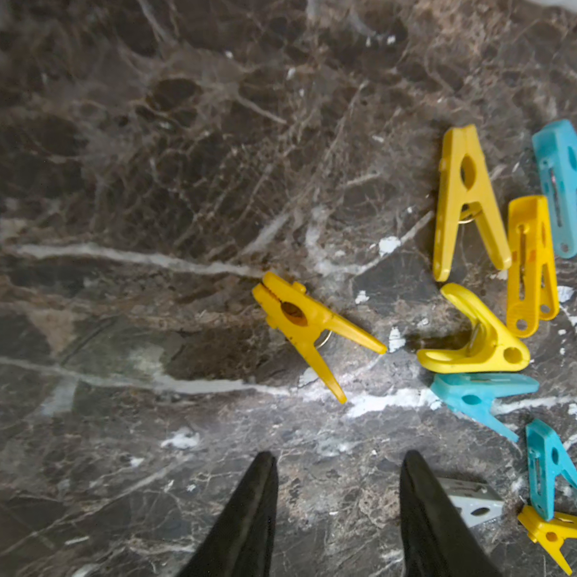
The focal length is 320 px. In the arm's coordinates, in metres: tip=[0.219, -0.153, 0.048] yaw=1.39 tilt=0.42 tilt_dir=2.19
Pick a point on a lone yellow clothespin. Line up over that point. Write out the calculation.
Lone yellow clothespin: pixel (309, 324)
Going straight down, the gripper lands at: (307, 401)
Offset right in the picture ~ -0.001 m
Offset up in the picture ~ 0.034 m
Picture right, in the arm's axes = (cos(yaw), sin(yaw)) = (cos(1.39), sin(1.39)) = (0.180, 0.984)
Picture up, in the arm's axes = (-sin(yaw), cos(yaw)) = (-0.984, 0.180)
Move = offset right * picture right + offset up * picture up = -0.001 * (0.180, 0.984) + 0.034 * (-0.984, 0.180) = (-0.034, 0.005) m
Target = tip + move = (0.219, -0.153) + (-0.034, 0.005) = (0.185, -0.148) m
Length of the move = sqrt((-0.034)**2 + 0.005**2) = 0.034 m
Lined up already (within 0.02 m)? 0.034 >= 0.02, so no
